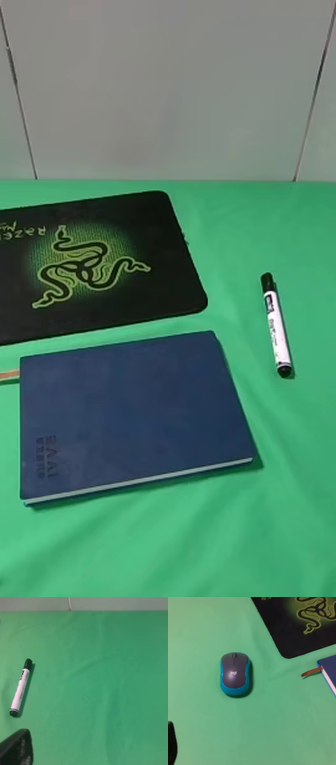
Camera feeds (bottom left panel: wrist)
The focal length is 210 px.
L/R of the pen seen at column 21, row 687 w.r.t. gripper = Left
TCP approach distance the pen seen at column 21, row 687 = 11.9 in
